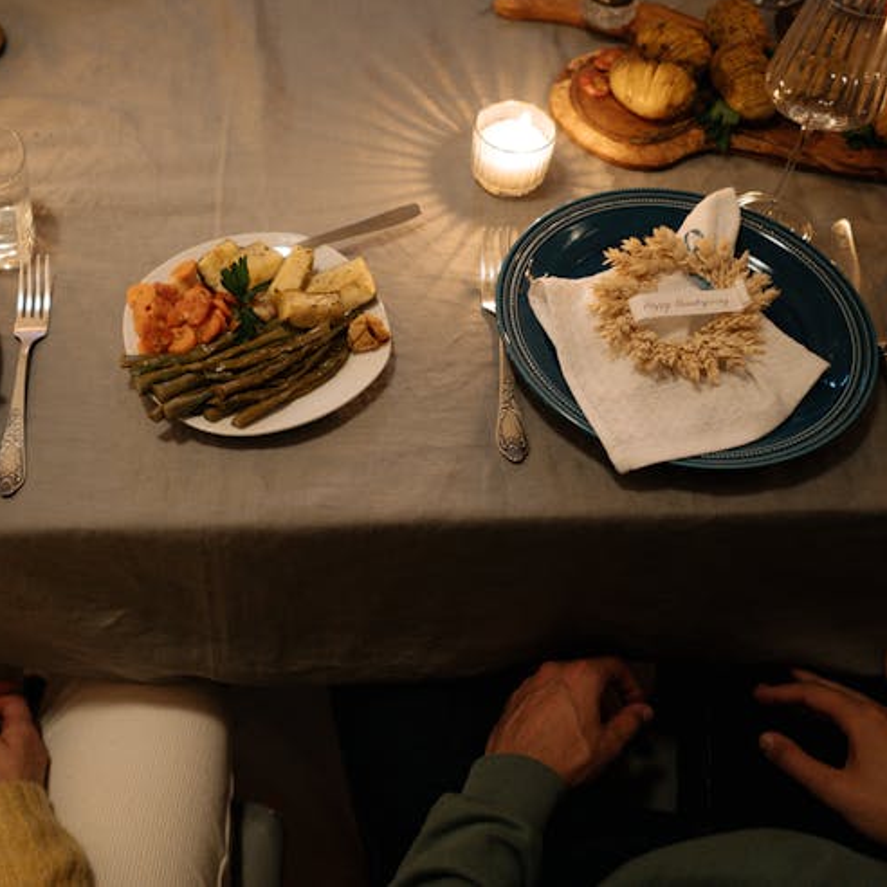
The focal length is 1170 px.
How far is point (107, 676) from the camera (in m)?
0.903
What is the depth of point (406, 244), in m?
0.929
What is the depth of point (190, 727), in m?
0.875
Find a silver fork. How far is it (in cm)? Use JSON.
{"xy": [26, 336], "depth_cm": 85.5}
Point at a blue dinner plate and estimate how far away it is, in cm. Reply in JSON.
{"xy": [772, 255], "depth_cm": 86.5}
